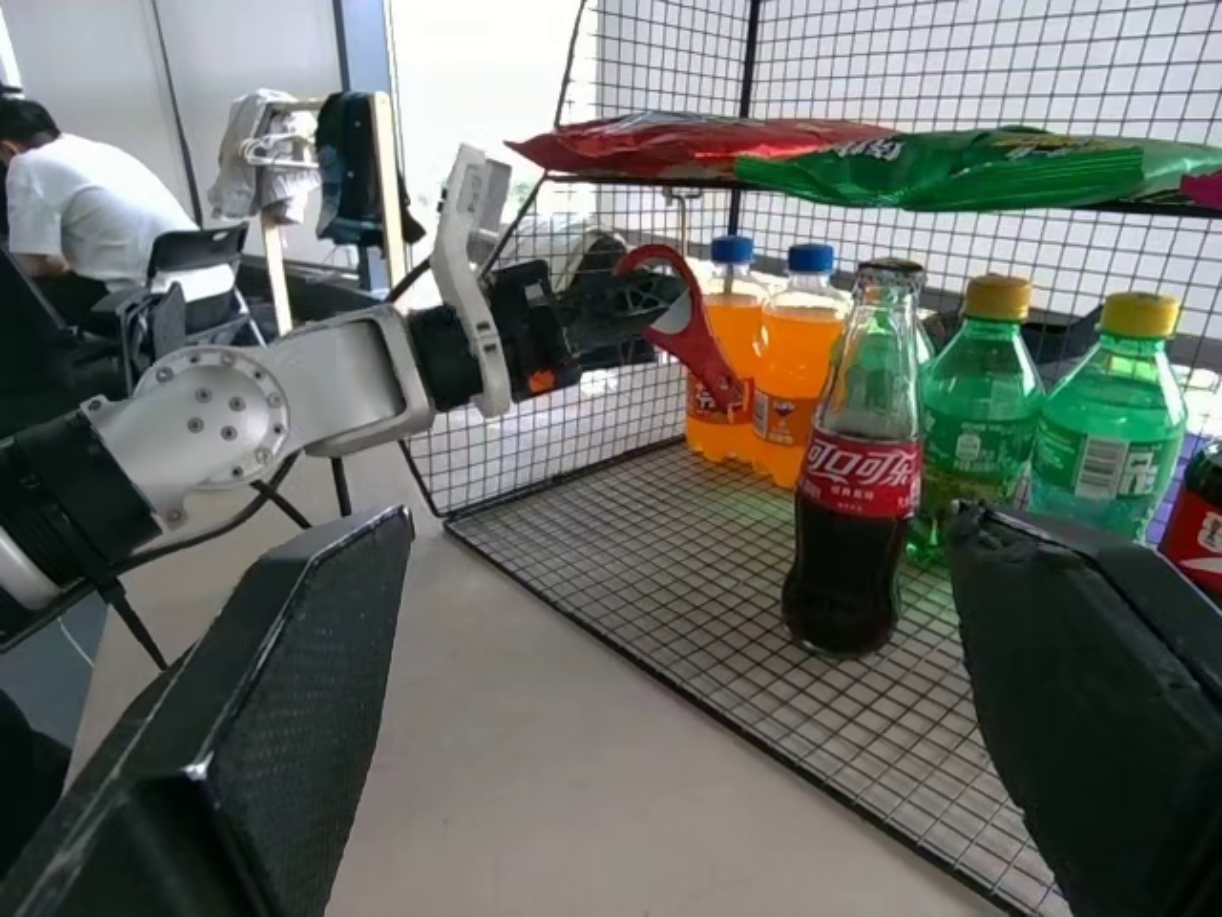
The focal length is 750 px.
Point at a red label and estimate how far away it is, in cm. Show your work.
Location: (850, 476)
Endpoints: (805, 468), (918, 483)
Apparent size = √((918 − 805)² + (483 − 468)²) = 114 px
Actual size ≈ 4.8 cm
Depth = focal length × actual size / apparent size = 750 × 4.8 / 114 = 31.6 cm
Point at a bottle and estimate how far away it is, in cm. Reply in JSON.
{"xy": [1110, 434], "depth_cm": 33.9}
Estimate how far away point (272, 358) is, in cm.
30.4
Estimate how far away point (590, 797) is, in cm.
27.8
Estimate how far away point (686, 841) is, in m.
0.260
